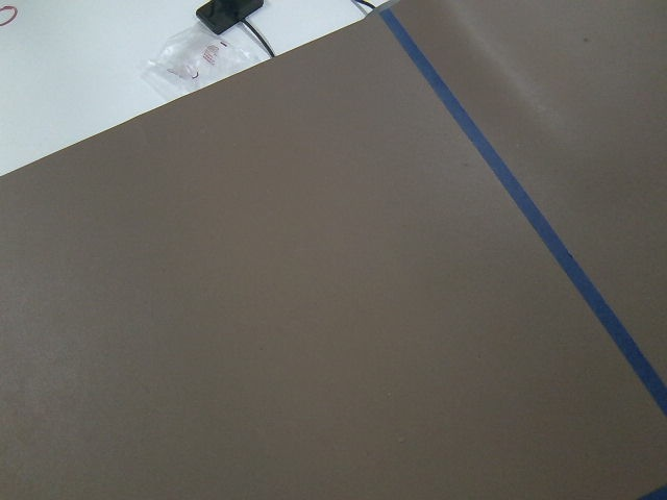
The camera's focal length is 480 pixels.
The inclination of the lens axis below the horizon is 65 deg.
